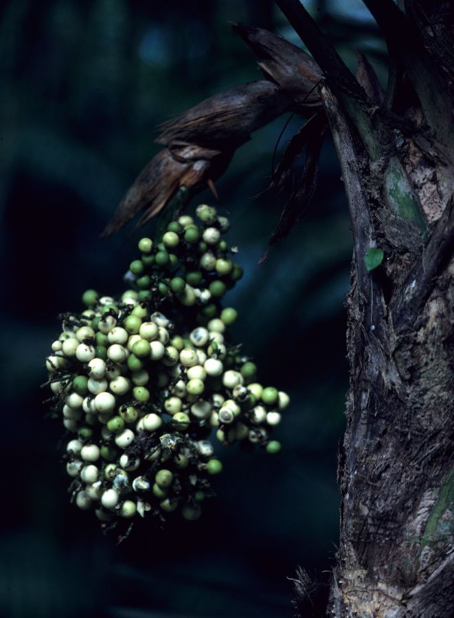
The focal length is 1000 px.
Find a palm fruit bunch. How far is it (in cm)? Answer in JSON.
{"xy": [159, 380], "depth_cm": 84.9}
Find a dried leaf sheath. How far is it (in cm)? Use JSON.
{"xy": [199, 147], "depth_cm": 88.6}
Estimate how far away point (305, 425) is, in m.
1.12
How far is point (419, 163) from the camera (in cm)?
72.6
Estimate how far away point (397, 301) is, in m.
0.72
